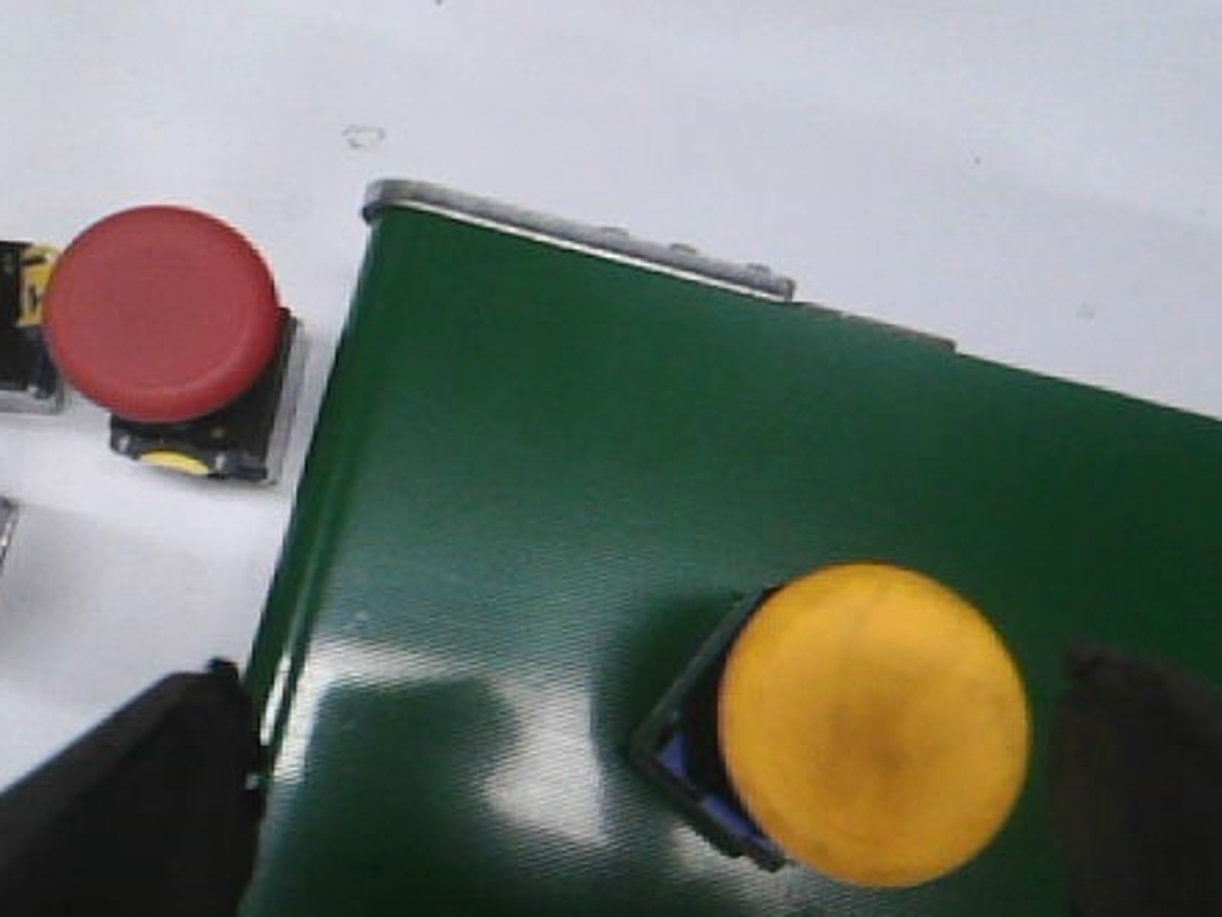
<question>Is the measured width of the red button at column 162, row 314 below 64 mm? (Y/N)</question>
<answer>Y.</answer>
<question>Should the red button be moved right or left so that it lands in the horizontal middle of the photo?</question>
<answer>Right.</answer>
